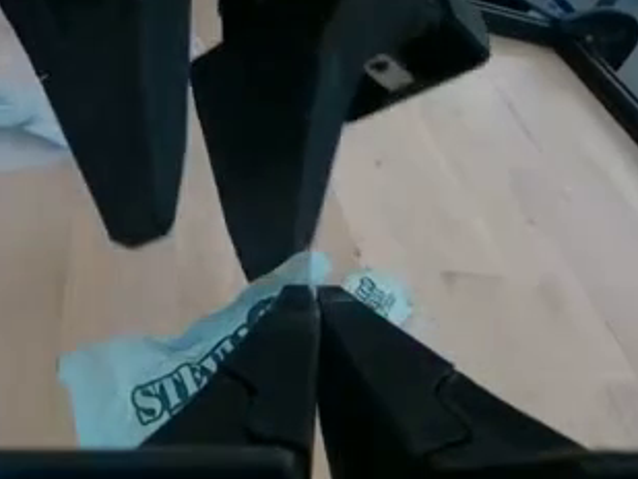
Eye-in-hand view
What is the depth value of the point at (457,131)? A rough figure will do.
Answer:
47 centimetres from the camera.
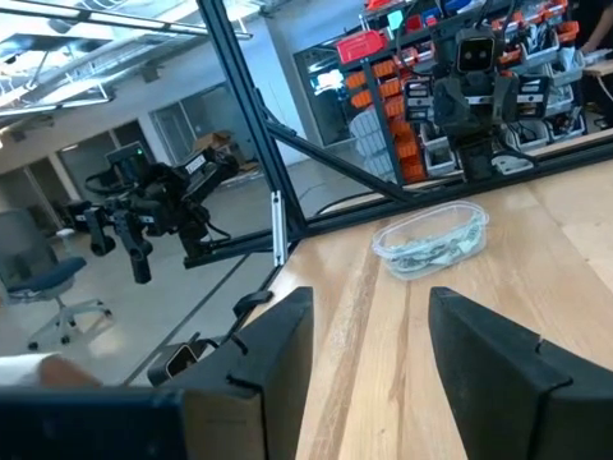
What is the depth value of the point at (188,81)? A rough figure will do.
Answer:
527 centimetres from the camera.
